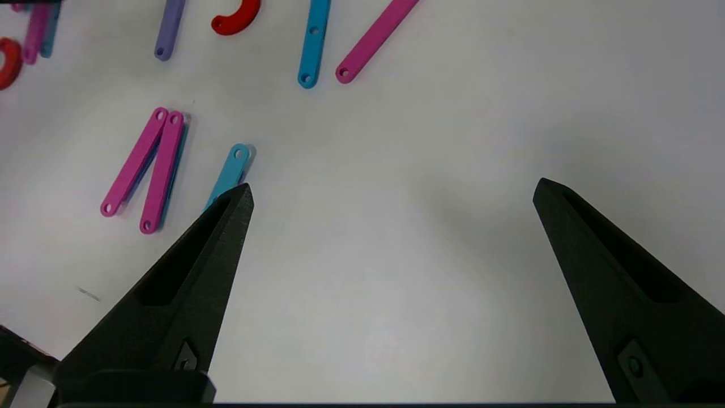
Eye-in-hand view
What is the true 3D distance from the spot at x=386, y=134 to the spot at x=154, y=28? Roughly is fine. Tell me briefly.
The Euclidean distance from the spot at x=386, y=134 to the spot at x=154, y=28 measures 0.32 m.
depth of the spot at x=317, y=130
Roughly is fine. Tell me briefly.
The camera sees the spot at x=317, y=130 at a depth of 0.35 m.
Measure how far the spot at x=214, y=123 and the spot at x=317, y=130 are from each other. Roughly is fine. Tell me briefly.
The 3D distance between the spot at x=214, y=123 and the spot at x=317, y=130 comes to 0.12 m.
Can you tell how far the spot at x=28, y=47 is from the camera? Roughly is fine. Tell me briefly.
The camera is separated from the spot at x=28, y=47 by 0.47 m.
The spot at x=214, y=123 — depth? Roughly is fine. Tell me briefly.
The estimated depth of the spot at x=214, y=123 from the camera is 0.38 m.
